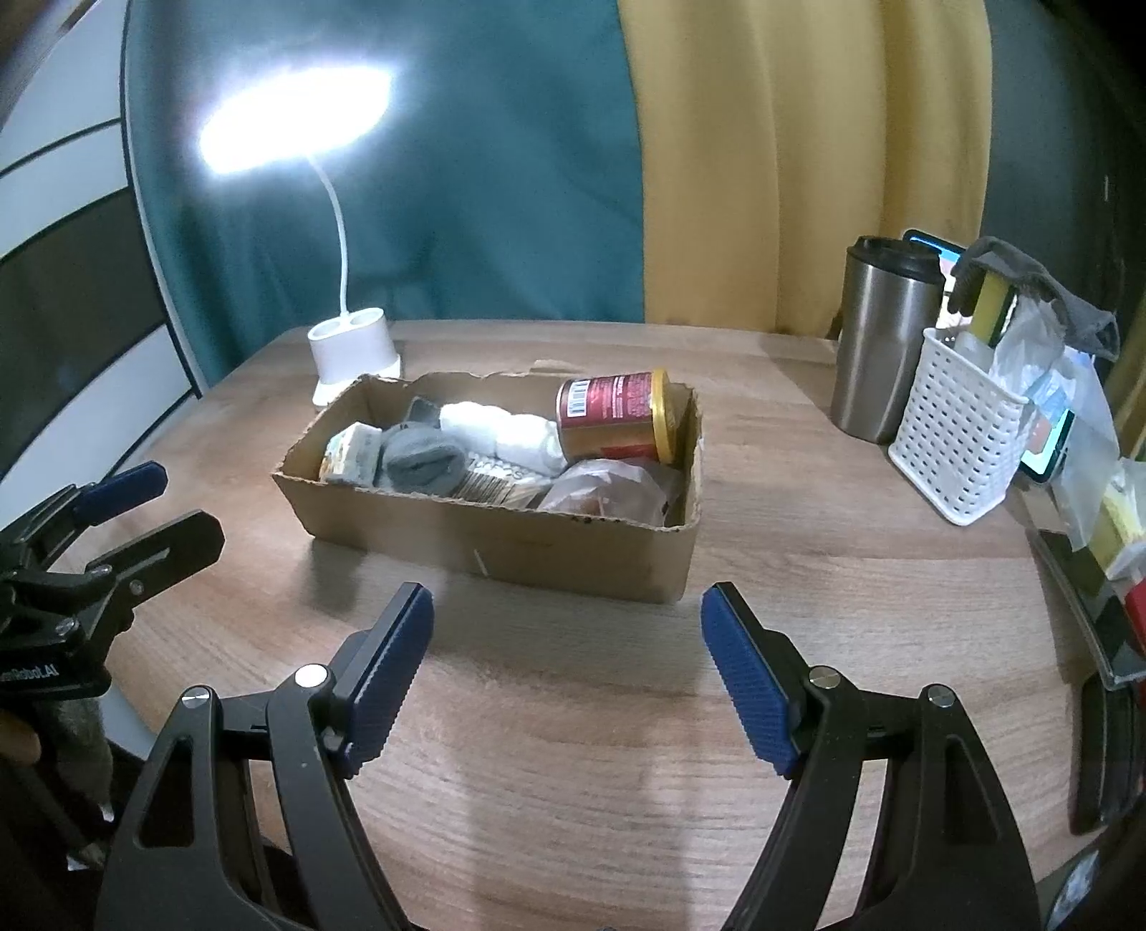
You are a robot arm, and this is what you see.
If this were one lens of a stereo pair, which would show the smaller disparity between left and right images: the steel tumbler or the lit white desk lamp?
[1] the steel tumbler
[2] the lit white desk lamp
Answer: [2] the lit white desk lamp
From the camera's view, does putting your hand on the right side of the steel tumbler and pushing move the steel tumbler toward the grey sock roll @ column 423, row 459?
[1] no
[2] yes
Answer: [2] yes
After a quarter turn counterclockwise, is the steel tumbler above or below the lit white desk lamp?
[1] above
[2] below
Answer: [1] above
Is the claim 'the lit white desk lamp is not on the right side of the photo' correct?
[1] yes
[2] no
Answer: [1] yes
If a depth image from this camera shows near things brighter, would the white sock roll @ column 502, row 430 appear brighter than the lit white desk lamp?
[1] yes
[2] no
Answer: [1] yes
